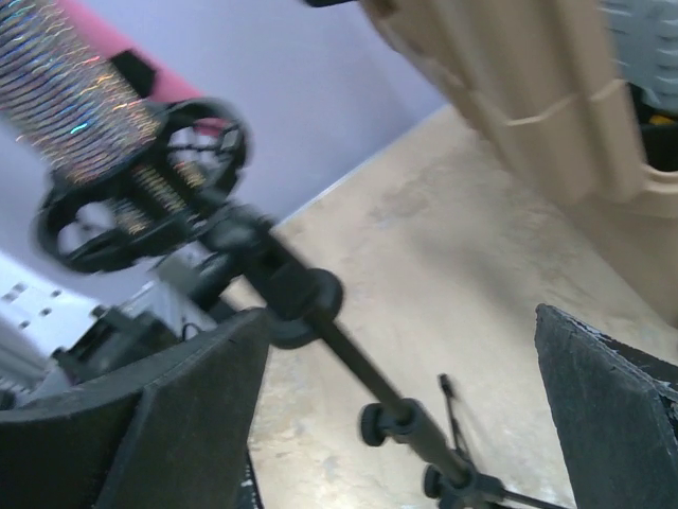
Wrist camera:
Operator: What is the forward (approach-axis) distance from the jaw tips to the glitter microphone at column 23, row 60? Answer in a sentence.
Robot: Projected onto the approach axis, the distance from the fingertips to the glitter microphone at column 23, row 60 comes to 55 millimeters.
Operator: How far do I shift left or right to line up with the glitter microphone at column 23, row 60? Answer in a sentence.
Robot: Laterally, the glitter microphone at column 23, row 60 lies away from the gripper tips by 113 millimeters to the left.
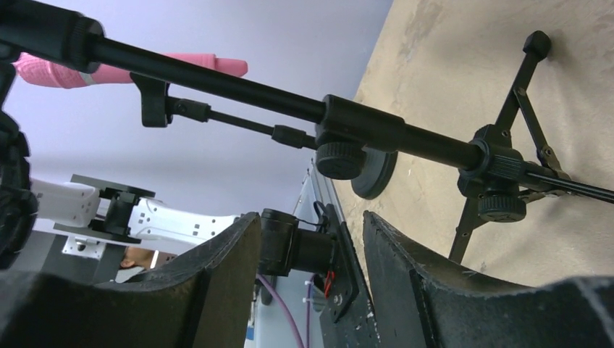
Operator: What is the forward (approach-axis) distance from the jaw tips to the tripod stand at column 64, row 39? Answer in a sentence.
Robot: Projected onto the approach axis, the distance from the fingertips to the tripod stand at column 64, row 39 comes to 37 millimeters.
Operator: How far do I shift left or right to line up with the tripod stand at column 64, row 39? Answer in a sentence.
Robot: Laterally, the tripod stand at column 64, row 39 lies away from the gripper tips by 92 millimeters to the left.
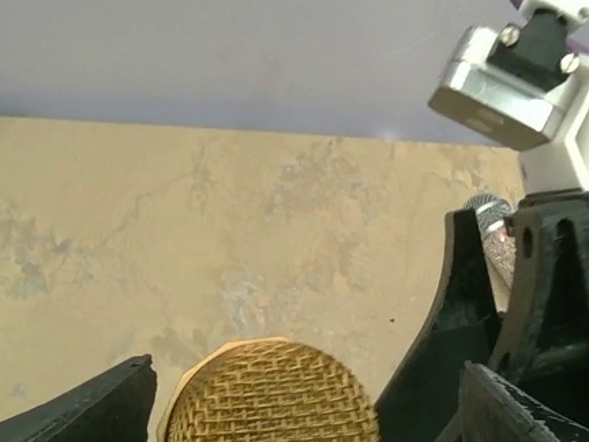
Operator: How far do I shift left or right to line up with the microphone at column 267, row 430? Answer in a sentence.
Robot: Laterally, the microphone at column 267, row 430 lies away from the gripper tips by 7 millimeters to the left.
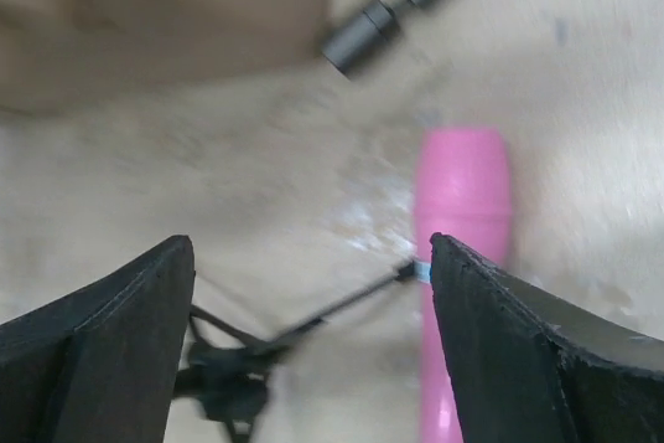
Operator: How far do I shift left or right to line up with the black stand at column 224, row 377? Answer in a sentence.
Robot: Laterally, the black stand at column 224, row 377 lies away from the gripper tips by 42 millimeters to the left.
